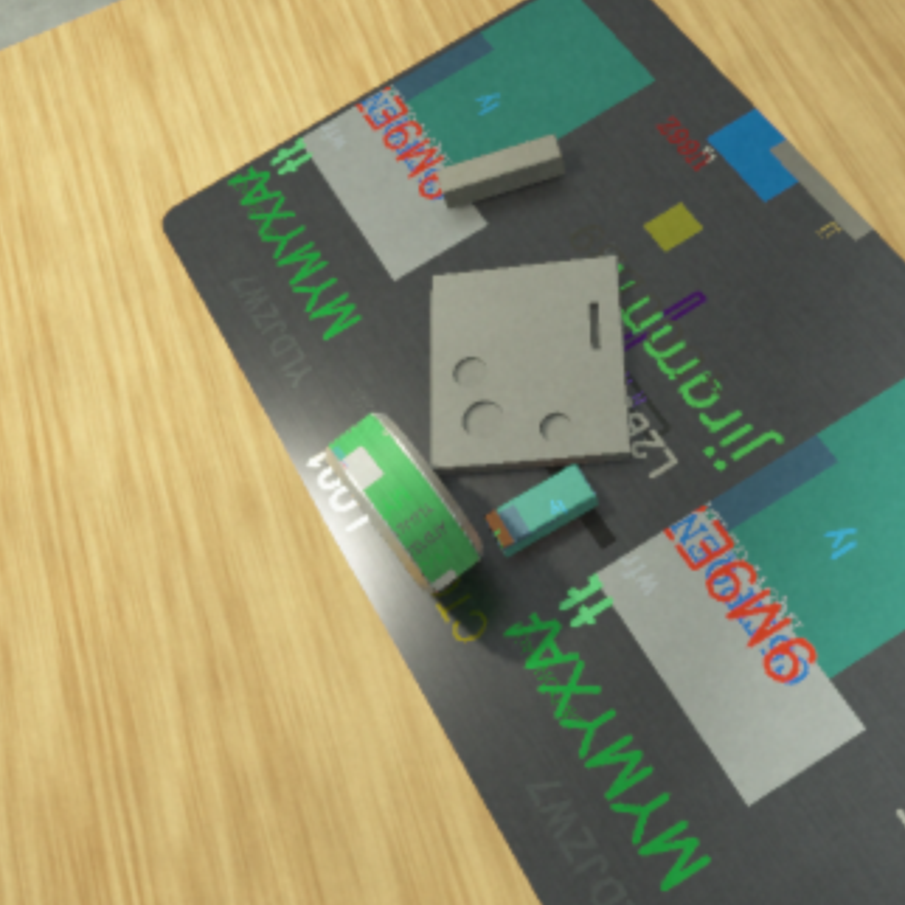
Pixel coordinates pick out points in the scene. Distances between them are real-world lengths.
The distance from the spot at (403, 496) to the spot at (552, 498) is 3.6 inches.
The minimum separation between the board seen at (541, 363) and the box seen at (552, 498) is 0.2 inches.
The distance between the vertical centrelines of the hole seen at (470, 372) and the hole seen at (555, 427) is 2.2 inches.
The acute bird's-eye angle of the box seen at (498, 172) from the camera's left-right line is 12 degrees.
